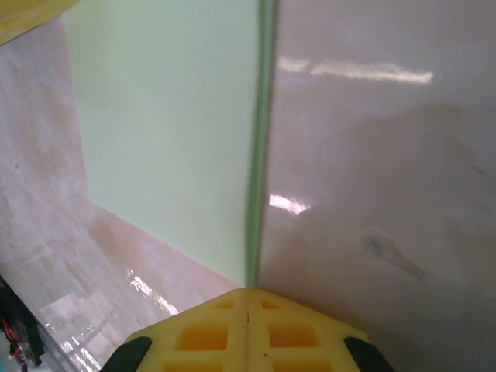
> If the jaws kept going straight ahead, would they pass within 30 mm of the sheet at x=170, y=123?
No.
> How far is the sheet at x=170, y=123 in front of your fingers, counting only the direction they point? Roughly is fine. Tell me briefly.
Roughly 25 mm.
